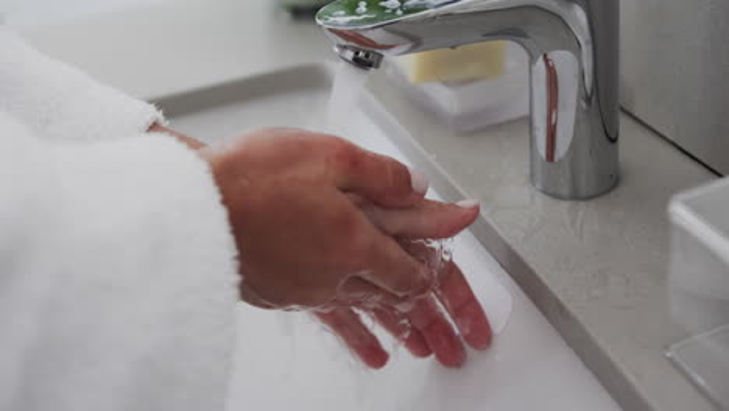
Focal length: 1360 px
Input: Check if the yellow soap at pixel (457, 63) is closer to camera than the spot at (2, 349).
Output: no
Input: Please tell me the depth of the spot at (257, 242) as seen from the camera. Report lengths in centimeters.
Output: 80.9 cm
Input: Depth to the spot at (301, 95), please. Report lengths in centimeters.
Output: 126.5 cm
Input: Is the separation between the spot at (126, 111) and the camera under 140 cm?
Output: yes
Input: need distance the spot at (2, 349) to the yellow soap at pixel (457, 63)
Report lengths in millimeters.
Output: 491 mm
